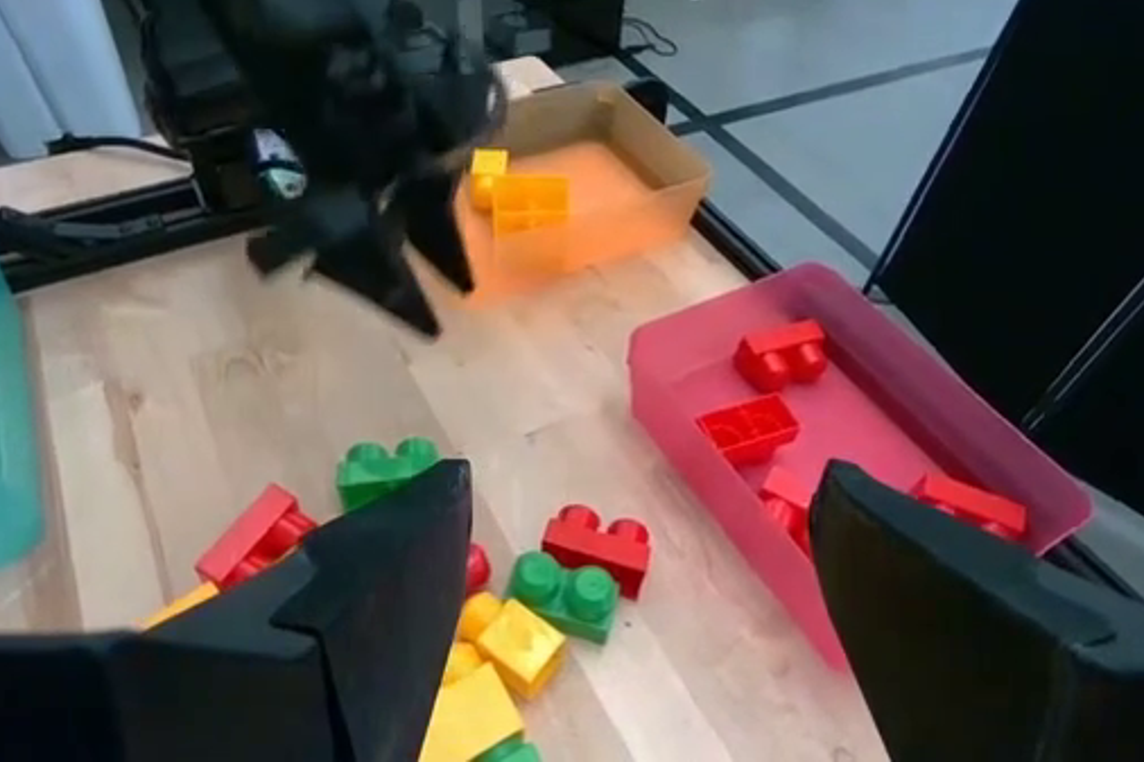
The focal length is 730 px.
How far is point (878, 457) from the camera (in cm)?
52.0
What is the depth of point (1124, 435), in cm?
141.3
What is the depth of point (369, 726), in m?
0.067
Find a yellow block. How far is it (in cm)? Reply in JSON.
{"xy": [475, 720], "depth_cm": 36.3}
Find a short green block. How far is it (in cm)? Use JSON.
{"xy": [376, 471], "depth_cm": 45.3}
